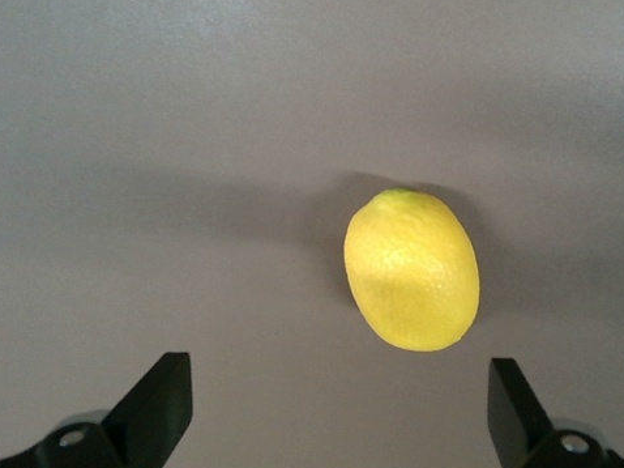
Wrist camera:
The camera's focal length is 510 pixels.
The lemon measures 2.4 in across.
Relative to the camera, the lemon sits at a depth of 8.8 in.
